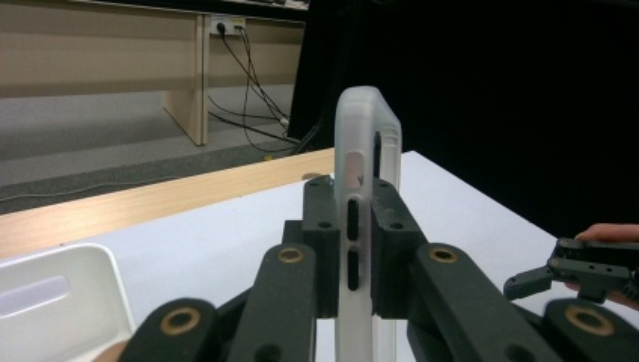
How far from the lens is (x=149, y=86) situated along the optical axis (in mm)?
1520

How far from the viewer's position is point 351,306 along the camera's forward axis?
3.60 inches

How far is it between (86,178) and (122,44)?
23.74 inches

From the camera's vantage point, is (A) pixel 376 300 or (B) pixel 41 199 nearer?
(A) pixel 376 300

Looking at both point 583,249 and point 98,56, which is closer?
point 583,249

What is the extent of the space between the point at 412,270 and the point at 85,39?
64.98 inches

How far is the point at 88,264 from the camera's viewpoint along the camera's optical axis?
0.229 metres

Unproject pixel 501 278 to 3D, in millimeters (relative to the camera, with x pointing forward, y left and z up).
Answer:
(412, -230, -122)

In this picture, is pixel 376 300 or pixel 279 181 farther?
pixel 279 181

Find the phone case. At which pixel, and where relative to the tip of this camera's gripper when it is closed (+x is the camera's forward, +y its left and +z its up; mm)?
[366,196], offset (-22, -4, 3)

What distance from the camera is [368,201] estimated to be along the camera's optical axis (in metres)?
0.091

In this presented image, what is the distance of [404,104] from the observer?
1.298m

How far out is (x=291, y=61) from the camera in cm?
182.1

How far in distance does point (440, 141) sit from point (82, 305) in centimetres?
117.3

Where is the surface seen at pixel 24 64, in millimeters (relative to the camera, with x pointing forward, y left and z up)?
(1236, 1119, 448)

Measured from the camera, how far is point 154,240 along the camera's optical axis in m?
0.363

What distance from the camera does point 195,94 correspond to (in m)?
1.662

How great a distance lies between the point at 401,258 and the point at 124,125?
84.47 inches
